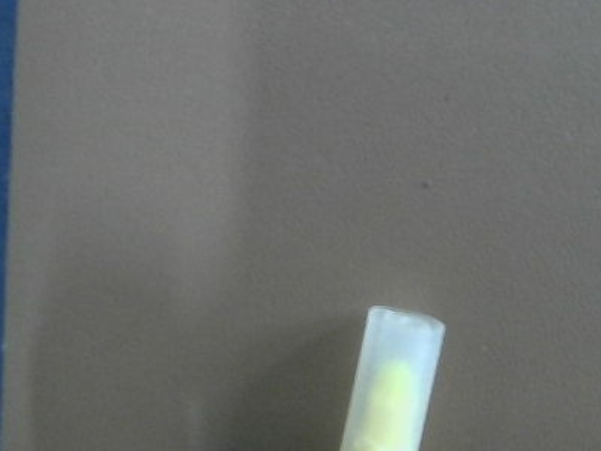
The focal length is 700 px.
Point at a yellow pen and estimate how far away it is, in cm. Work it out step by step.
Pixel: (401, 339)
Edges: (347, 419), (420, 434)
Size in pixels = √((420 - 347)² + (434 - 419)²) = 75 px
Real size ≈ 1.5 cm
Distance = focal length × real size / size in pixels = 700 × 1.5 / 75 = 14.0 cm
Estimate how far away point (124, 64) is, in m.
0.149
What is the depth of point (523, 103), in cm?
14.9
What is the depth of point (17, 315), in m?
0.152
